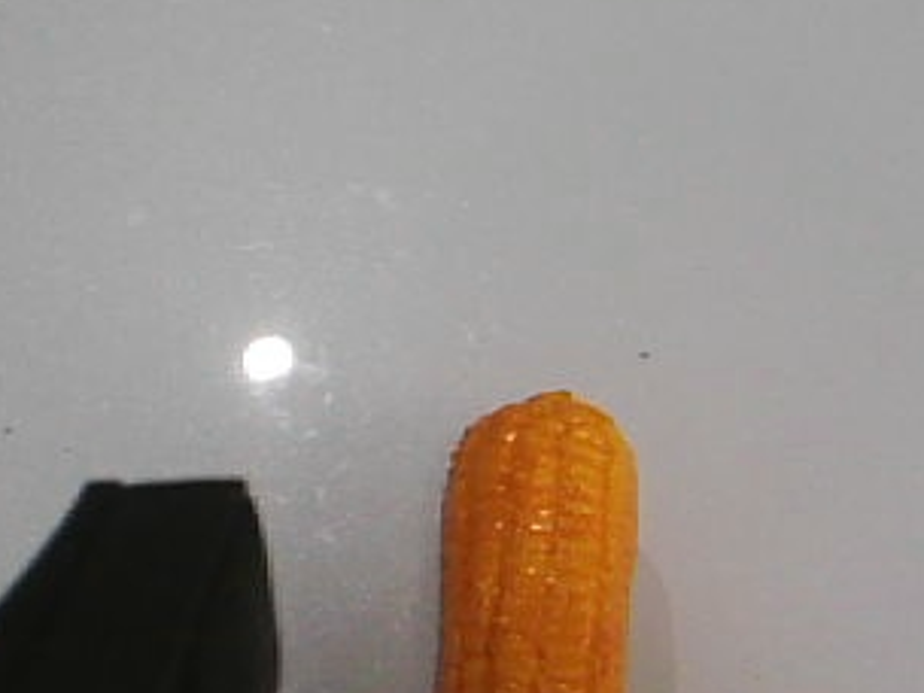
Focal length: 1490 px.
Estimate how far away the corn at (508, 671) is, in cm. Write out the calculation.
Actual size ≈ 3.8 cm
Endpoints: (439, 667), (624, 680)
Size in pixels = √((624 - 439)² + (680 - 667)²) = 185 px
Distance = focal length · actual size / size in pixels = 1490 · 3.8 / 185 = 30.6 cm
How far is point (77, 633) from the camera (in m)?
0.09
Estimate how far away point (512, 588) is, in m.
0.31
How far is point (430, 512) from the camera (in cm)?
36.9
